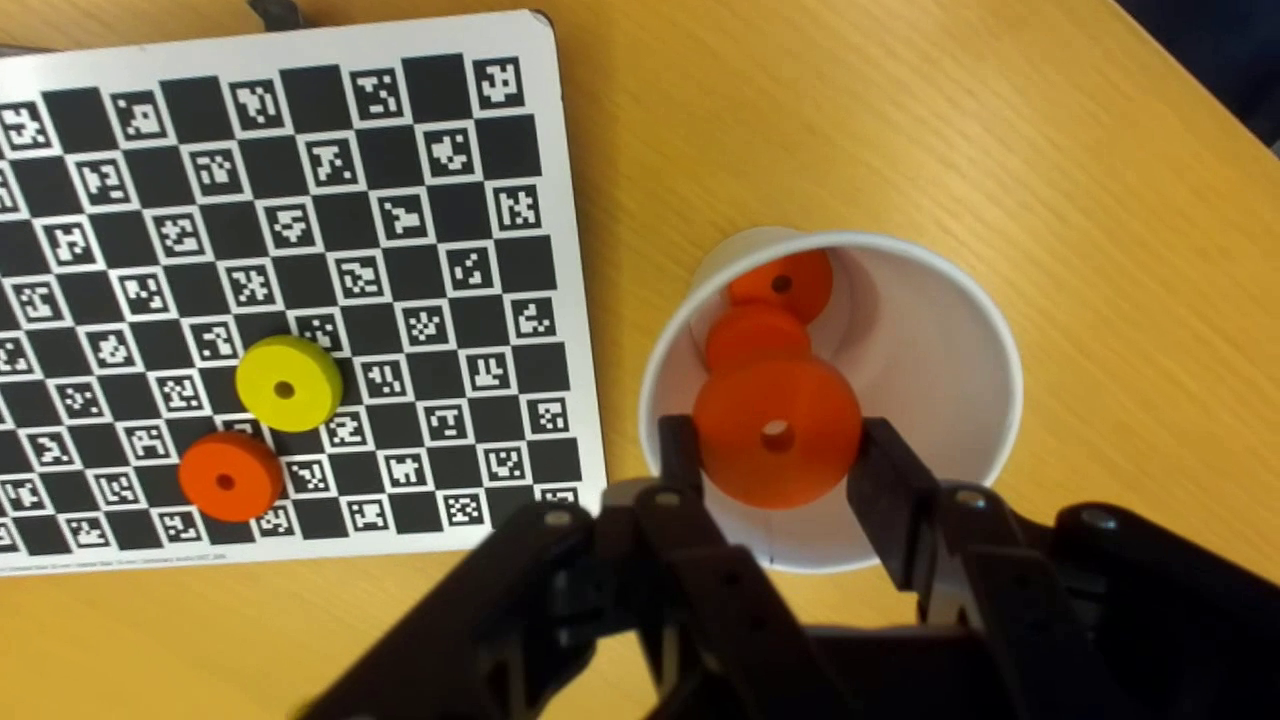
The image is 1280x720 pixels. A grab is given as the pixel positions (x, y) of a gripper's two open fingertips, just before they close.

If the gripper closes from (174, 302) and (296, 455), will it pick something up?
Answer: No

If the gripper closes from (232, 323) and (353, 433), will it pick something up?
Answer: Yes

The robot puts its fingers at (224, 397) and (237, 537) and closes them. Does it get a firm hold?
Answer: Yes

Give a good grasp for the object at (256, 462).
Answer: [[174, 421], [299, 517]]

